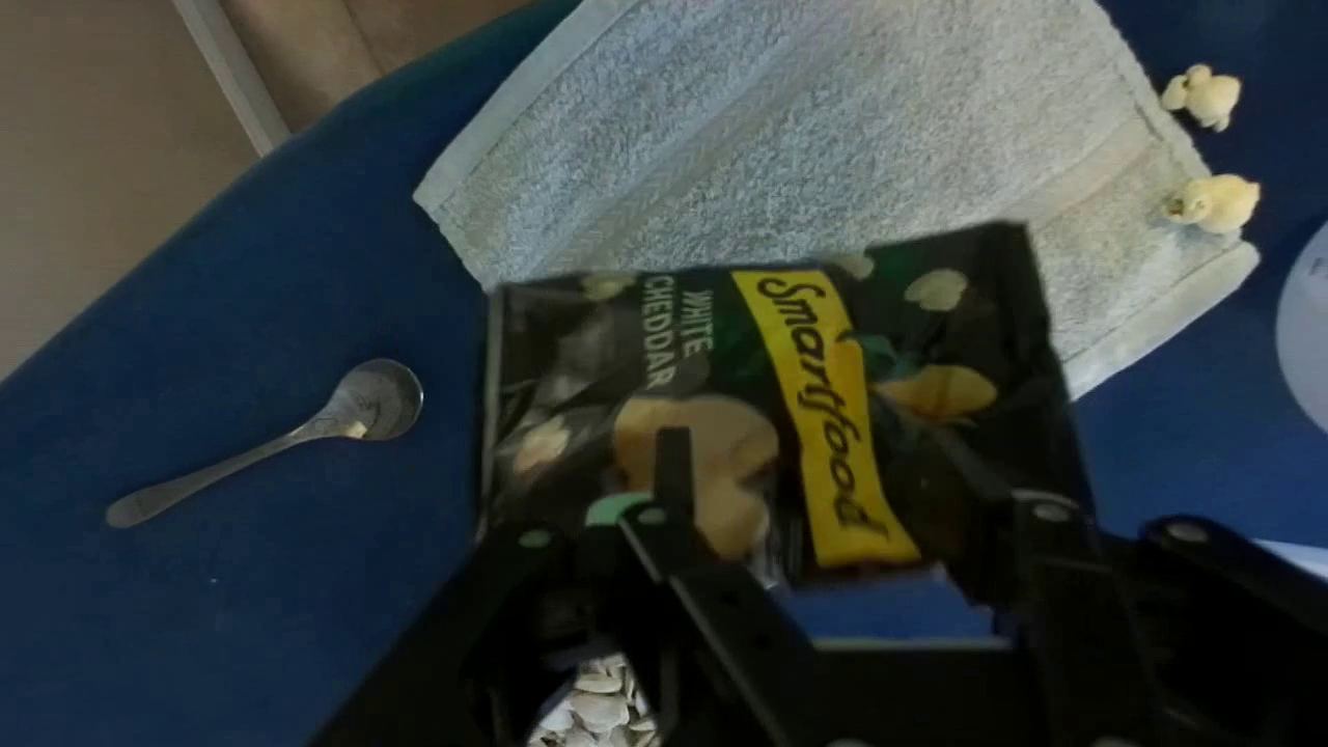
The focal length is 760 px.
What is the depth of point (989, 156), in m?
0.280
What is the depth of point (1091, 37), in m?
0.268
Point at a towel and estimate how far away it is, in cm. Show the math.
Location: (721, 131)
Endpoints: (499, 90), (1160, 212)
Apparent size = sqrt((1160 - 499)^2 + (212 - 90)^2) = 672 px
Real size: about 25.1 cm
Distance from the camera = focal length * real size / apparent size = 760 * 25.1 / 672 = 28.4 cm
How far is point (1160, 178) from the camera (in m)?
0.276
